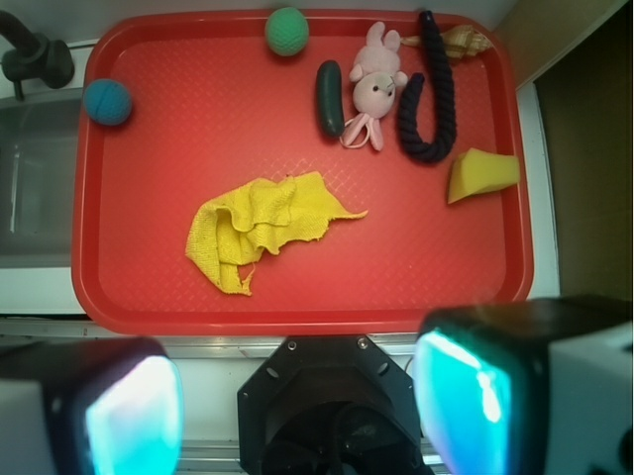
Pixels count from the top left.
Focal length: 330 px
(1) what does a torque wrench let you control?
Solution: It lets you control how tightly a bolt or nut is turned.
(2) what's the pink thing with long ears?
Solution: It's a pink stuffed bunny toy.
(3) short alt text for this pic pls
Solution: Assorted small items on a red tray
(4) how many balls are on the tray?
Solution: There are two balls on the tray.
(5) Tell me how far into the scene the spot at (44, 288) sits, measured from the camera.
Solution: 26.8 cm
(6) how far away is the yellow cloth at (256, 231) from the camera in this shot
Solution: 23.8 cm
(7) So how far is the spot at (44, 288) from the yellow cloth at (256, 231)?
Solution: 19.8 cm
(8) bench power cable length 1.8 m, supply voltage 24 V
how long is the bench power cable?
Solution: The bench power cable is 1.8 m long.
